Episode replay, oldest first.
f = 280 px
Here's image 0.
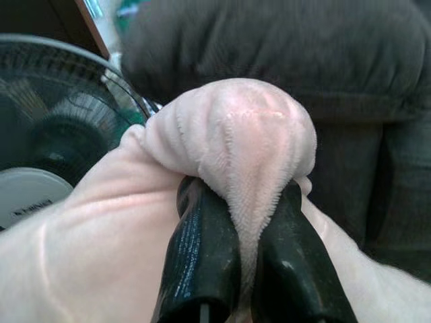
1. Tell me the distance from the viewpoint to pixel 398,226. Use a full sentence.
Pixel 398,226 sits 29.7 centimetres from the camera.
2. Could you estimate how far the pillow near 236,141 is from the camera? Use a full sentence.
From where the picture was taken, the pillow near 236,141 is about 6.4 centimetres away.
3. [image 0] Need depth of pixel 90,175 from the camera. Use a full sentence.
In camera coordinates, pixel 90,175 has a depth of 12.5 centimetres.
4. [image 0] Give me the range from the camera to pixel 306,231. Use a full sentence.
Pixel 306,231 appears at a camera distance of 5.9 centimetres.
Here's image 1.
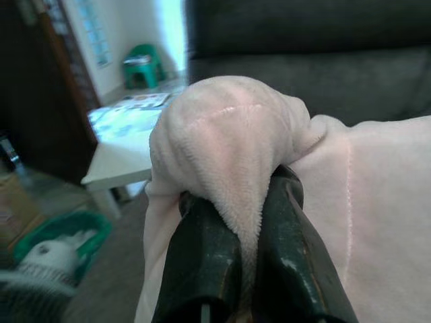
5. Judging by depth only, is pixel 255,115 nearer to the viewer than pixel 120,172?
Yes.
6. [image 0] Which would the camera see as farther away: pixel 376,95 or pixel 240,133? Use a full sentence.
Ranking pixel 376,95 and pixel 240,133 by depth, the farther comes out as pixel 376,95.
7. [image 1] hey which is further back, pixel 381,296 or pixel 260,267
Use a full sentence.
Depth comparison of pixel 381,296 and pixel 260,267: the farther is pixel 381,296.
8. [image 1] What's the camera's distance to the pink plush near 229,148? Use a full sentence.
Seen from the camera, the pink plush near 229,148 lies at a depth of 6.4 centimetres.
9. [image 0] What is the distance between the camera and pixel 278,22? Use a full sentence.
The distance between the lens and pixel 278,22 is 17.0 centimetres.
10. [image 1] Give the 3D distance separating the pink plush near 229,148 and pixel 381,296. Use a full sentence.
distance from the pink plush near 229,148 to pixel 381,296 is roughly 7.6 centimetres
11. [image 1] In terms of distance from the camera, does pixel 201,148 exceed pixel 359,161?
No.
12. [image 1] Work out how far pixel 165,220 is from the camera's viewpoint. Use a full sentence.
The z-distance from the camera to pixel 165,220 is 11.9 centimetres.
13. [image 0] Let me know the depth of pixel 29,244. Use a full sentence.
The camera is separated from pixel 29,244 by 12.4 centimetres.
